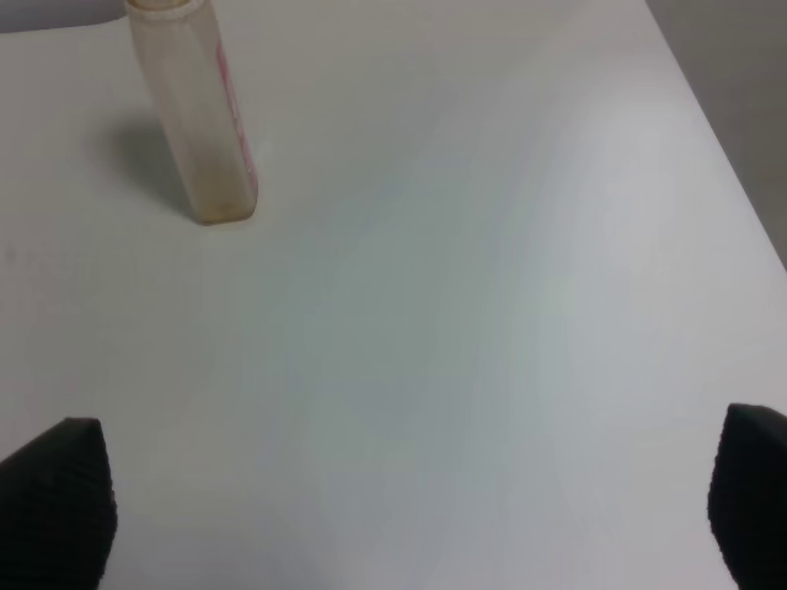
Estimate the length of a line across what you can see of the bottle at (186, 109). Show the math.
True size ≈ 4.2 cm
Edges: (159, 116), (234, 97)
Size in the image = sqrt((234 - 159)^2 + (116 - 97)^2) = 77 px
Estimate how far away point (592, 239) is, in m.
0.450
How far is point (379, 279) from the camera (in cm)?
43.4
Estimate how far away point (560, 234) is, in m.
0.453
